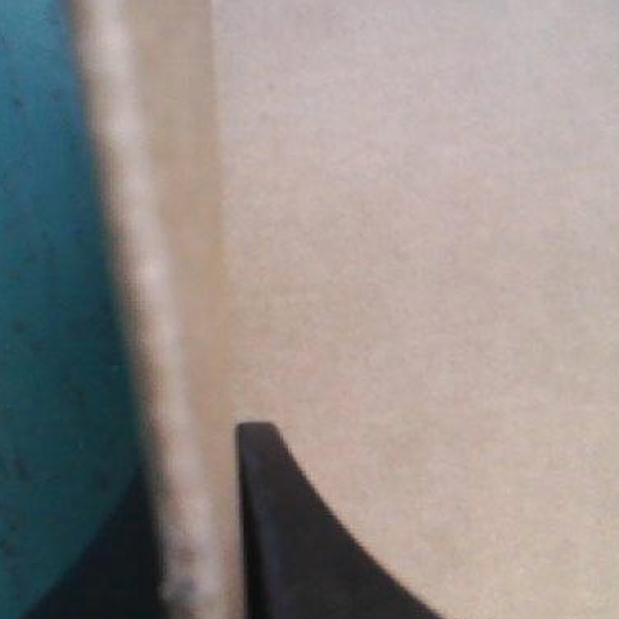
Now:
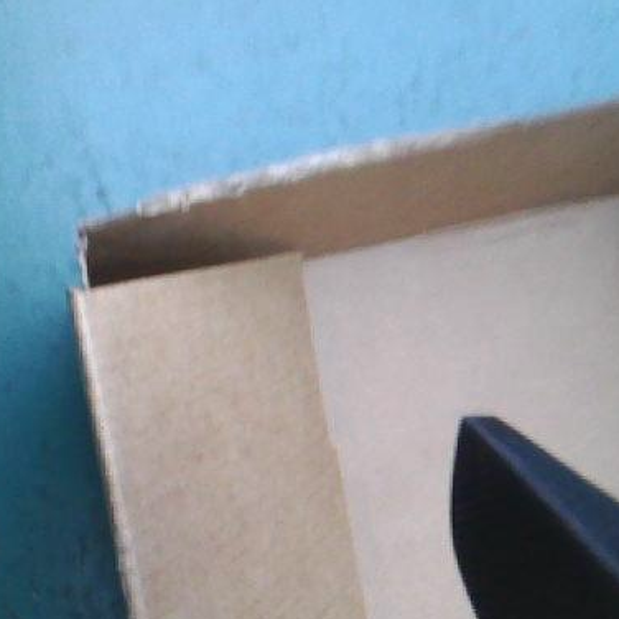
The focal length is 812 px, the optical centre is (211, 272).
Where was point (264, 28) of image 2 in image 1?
out of view
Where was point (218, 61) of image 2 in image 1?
out of view
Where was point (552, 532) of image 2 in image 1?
on the gripper
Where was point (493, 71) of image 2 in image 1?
out of view
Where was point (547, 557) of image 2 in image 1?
on the gripper
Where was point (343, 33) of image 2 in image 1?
out of view
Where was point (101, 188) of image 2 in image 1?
out of view
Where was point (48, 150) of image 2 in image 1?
out of view
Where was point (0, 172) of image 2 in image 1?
out of view
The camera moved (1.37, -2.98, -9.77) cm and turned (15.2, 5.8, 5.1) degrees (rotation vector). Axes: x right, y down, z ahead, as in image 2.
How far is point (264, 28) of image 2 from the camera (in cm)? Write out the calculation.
Same point in image 1: out of view, so can't triangulate
Depth by eye ≈ 28.0 cm
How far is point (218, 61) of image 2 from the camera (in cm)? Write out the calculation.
Same point in image 1: out of view, so can't triangulate
Depth by eye ≈ 27.8 cm
